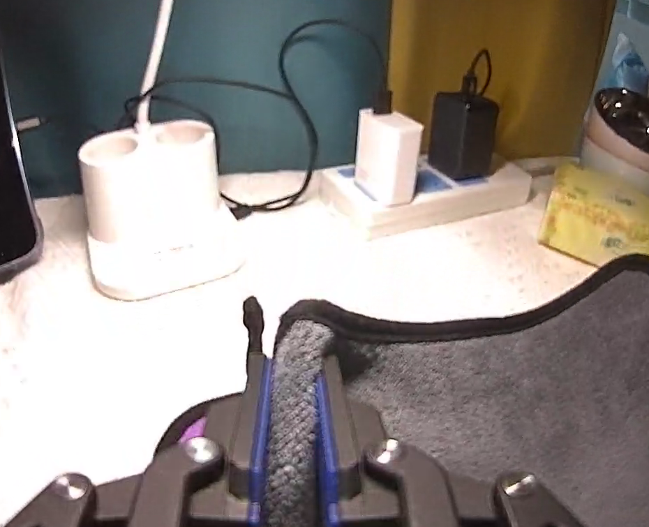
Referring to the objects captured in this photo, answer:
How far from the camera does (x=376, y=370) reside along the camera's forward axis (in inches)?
5.90

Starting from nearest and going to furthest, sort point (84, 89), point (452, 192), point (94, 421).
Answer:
point (94, 421), point (84, 89), point (452, 192)

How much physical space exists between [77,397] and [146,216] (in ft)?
0.403

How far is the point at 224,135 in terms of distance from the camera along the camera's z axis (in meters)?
0.311

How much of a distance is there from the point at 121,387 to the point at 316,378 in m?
0.121

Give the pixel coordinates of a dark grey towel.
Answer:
(523, 405)

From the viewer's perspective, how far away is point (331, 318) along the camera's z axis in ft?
0.415

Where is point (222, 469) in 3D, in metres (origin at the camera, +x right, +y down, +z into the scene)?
(-0.020, 0.042, 0.078)

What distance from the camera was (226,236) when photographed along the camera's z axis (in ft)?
0.913

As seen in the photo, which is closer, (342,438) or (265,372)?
(342,438)

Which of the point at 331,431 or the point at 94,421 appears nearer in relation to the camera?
the point at 331,431

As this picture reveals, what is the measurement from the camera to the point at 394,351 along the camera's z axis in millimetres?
157

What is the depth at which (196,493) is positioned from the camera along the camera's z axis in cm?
7.1

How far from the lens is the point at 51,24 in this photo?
220 millimetres

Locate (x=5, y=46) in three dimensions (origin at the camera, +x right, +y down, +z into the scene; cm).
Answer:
(-22.3, -15.7, 21.1)

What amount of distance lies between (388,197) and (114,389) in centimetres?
21.1

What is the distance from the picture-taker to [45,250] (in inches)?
10.05
